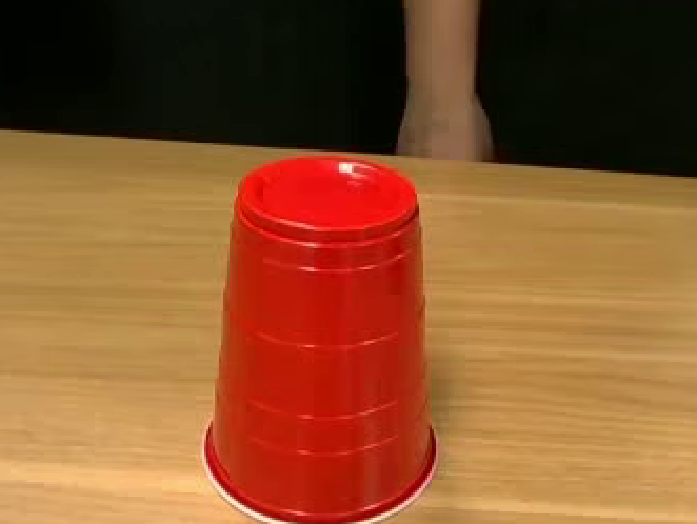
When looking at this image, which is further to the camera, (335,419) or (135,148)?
(135,148)

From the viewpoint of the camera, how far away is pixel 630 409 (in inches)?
14.33

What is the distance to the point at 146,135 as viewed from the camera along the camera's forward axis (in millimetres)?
712

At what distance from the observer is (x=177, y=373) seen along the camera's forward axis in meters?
0.374

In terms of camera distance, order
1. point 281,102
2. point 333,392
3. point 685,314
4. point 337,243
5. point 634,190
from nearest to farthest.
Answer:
point 337,243
point 333,392
point 685,314
point 634,190
point 281,102

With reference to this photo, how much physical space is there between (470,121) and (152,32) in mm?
263

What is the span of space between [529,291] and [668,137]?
0.268 m

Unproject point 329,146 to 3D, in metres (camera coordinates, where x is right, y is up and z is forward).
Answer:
(-0.016, 0.098, 0.715)

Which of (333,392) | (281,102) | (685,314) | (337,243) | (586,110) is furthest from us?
(281,102)

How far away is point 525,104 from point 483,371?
32.8cm

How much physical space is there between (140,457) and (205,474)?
0.093 feet

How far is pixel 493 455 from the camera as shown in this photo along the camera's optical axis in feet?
1.093

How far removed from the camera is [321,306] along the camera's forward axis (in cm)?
26.8

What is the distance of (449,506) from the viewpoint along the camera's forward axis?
12.11 inches

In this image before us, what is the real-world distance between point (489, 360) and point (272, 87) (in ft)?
1.242

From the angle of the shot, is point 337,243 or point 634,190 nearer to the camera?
point 337,243

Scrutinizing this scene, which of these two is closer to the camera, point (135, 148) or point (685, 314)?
point (685, 314)

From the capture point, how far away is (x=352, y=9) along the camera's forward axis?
2.186ft

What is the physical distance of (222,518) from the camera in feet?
0.974

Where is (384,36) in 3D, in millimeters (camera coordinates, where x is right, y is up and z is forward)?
(29, 181, 676)

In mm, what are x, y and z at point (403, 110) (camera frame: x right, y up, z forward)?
(47, 127, 705)

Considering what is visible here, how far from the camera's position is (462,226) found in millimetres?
522

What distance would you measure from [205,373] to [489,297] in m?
0.161
